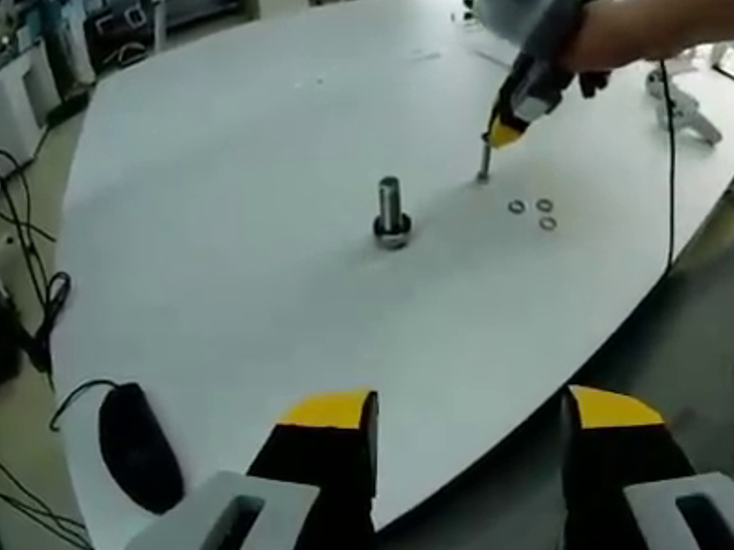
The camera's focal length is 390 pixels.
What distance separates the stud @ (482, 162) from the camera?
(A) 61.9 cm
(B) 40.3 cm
(B) 40.3 cm
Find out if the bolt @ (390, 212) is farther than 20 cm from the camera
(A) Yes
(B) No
(A) Yes
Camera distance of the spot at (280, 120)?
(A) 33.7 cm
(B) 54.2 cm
(B) 54.2 cm
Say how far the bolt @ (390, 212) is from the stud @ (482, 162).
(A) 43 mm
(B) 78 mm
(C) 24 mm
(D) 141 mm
(D) 141 mm
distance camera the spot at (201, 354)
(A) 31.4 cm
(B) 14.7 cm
(A) 31.4 cm
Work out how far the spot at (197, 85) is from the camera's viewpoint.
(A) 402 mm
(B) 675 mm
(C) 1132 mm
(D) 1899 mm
(B) 675 mm
